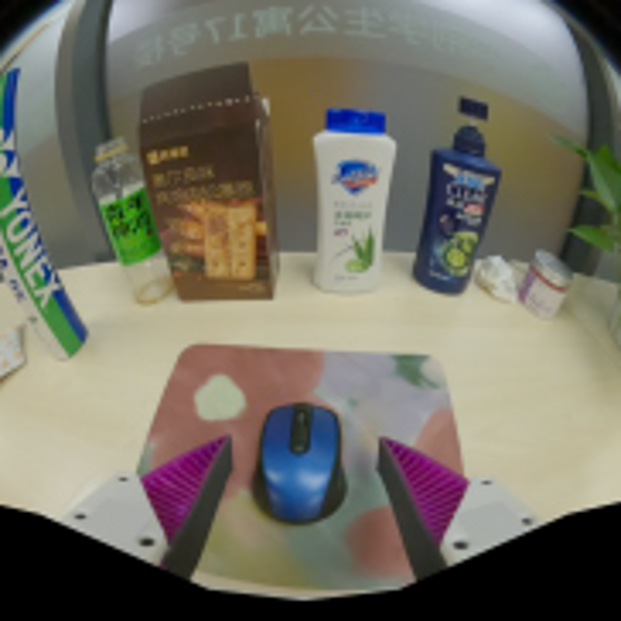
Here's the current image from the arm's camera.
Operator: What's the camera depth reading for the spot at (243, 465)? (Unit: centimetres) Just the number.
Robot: 19.4
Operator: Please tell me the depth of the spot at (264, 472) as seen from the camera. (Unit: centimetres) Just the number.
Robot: 16.8
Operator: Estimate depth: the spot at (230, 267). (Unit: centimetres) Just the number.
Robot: 31.1
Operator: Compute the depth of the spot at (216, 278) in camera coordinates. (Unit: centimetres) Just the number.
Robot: 31.9
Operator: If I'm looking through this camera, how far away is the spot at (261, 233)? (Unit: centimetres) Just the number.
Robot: 28.6
